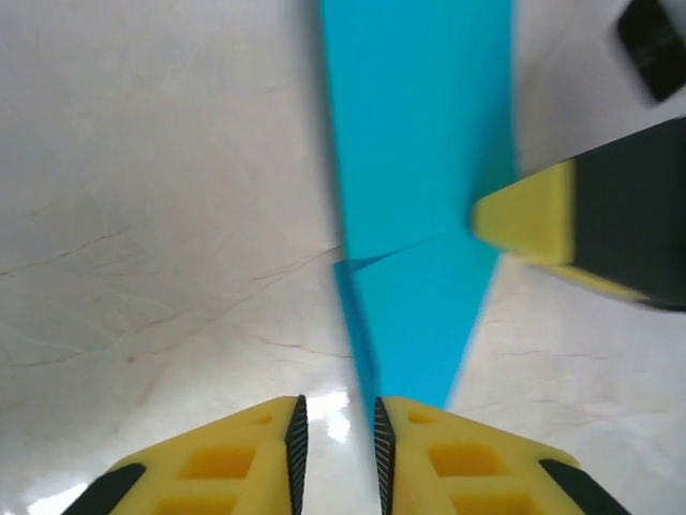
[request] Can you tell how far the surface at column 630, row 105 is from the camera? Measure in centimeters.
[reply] Approximately 23.5 cm.
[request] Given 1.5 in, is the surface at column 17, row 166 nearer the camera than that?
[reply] no
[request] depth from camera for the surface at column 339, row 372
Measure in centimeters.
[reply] The camera is 14.5 cm from the surface at column 339, row 372.
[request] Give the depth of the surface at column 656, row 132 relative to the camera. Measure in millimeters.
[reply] About 132 mm.
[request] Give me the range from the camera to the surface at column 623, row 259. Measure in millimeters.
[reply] I'd say 133 mm.
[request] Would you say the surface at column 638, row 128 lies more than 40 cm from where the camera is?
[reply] no
